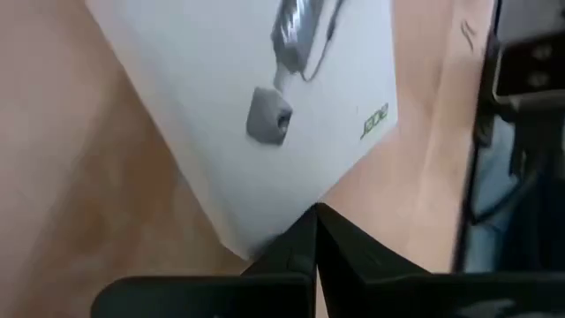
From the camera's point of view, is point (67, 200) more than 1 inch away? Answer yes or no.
Yes.

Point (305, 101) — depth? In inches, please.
4 inches.

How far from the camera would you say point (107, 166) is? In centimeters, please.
8 centimeters.

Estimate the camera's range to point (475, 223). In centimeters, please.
19 centimeters.

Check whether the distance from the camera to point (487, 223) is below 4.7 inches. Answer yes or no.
No.

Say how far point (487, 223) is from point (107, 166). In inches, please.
9 inches.

